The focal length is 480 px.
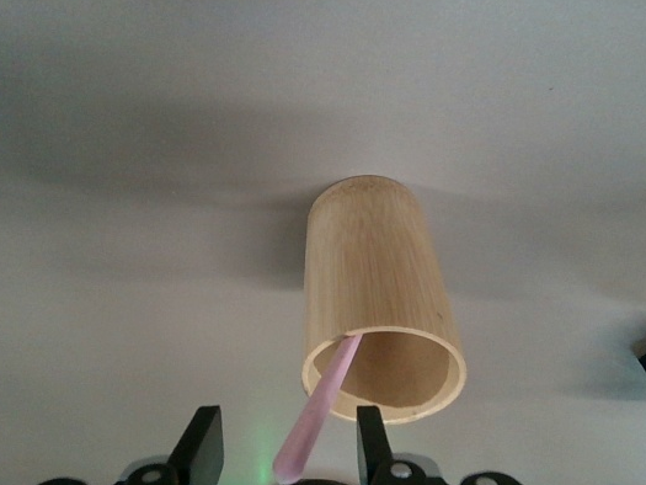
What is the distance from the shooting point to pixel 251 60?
0.26 m

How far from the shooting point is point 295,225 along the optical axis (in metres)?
0.33

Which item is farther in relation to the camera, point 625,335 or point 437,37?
point 625,335

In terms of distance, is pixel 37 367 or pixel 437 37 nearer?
pixel 437 37

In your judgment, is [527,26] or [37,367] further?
[37,367]

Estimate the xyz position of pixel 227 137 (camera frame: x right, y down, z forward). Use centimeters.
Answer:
(-5.7, -6.2, 28.4)

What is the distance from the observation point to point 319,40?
24.8 cm

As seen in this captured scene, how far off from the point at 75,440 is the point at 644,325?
0.58m

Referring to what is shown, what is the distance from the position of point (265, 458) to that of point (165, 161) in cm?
39.1

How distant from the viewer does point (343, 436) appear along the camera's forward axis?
0.51 meters

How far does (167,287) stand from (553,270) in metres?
0.29

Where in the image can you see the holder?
[377,288]

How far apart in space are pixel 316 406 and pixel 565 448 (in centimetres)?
48.9

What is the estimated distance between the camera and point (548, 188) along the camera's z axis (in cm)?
30.6

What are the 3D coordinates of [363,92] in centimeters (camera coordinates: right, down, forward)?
(2.2, -8.3, 26.6)

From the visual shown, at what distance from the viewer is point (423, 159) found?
0.29 m

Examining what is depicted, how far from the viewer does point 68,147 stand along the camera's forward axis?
0.943 ft

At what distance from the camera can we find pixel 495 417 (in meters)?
0.48

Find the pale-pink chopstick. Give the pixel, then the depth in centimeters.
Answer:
[309, 422], 15.2 centimeters
